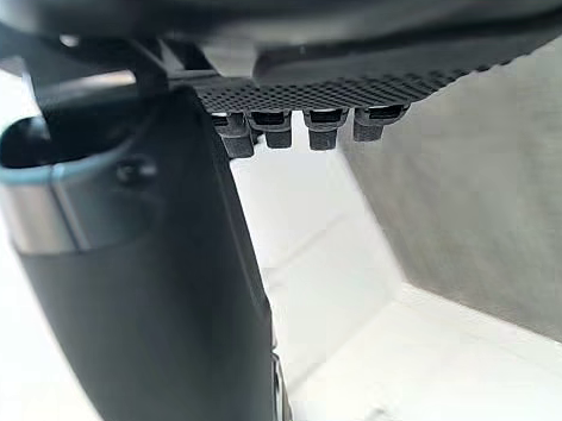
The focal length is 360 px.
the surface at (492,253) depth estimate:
102.8 cm.
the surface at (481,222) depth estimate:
99.8 cm.
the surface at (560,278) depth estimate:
87.8 cm.
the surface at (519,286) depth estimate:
100.9 cm.
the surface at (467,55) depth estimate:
5.1 cm.
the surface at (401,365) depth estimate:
116.2 cm.
